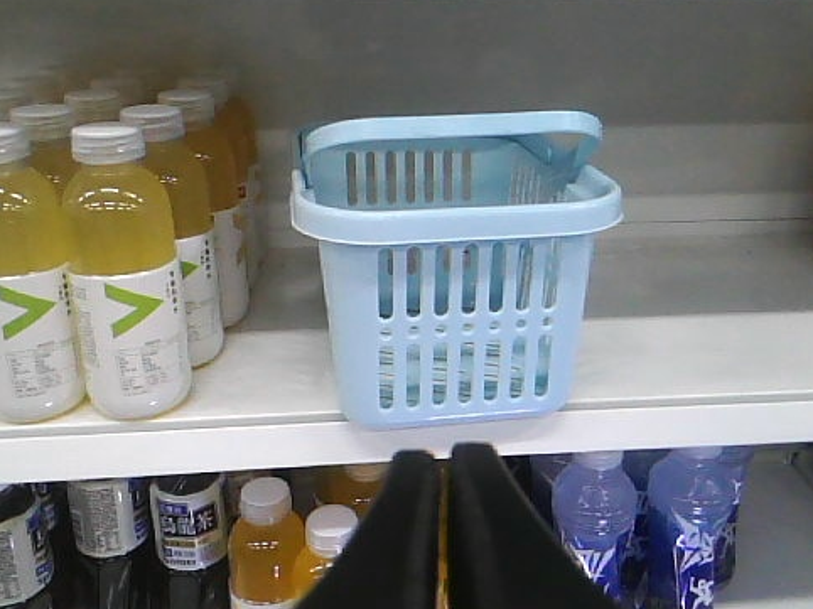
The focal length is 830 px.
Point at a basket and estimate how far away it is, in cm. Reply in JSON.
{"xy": [454, 223], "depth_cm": 45.2}
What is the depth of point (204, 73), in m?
0.775
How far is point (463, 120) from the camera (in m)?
0.455
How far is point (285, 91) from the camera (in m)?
0.797
